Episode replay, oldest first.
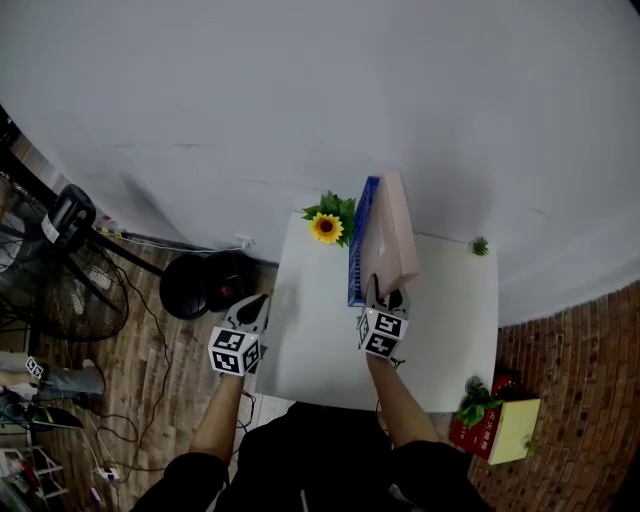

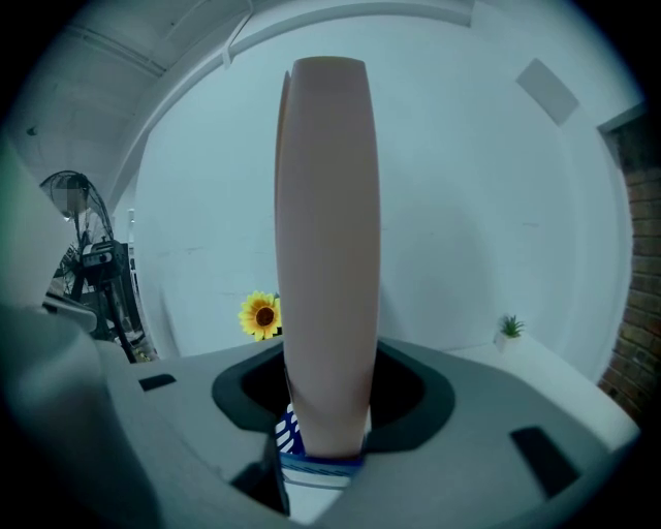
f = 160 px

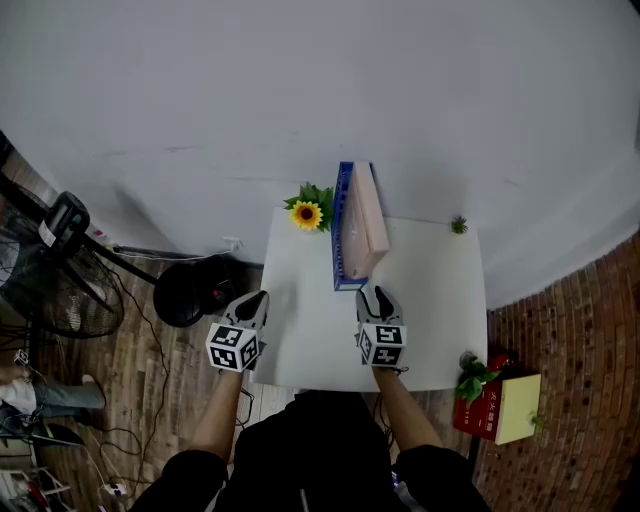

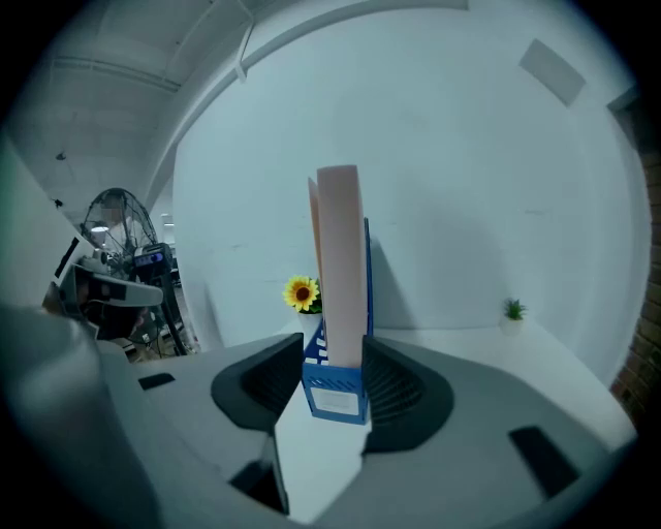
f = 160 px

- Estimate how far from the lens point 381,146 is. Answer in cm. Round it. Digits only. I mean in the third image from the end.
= 29
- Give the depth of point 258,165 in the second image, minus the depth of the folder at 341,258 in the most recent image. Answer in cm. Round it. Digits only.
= 22
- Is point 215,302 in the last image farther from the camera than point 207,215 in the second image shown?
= Yes
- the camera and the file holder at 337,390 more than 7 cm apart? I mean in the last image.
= Yes
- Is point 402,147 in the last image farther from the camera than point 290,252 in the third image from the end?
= Yes
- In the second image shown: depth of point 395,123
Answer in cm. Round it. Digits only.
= 28
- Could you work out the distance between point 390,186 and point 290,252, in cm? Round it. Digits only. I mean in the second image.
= 30
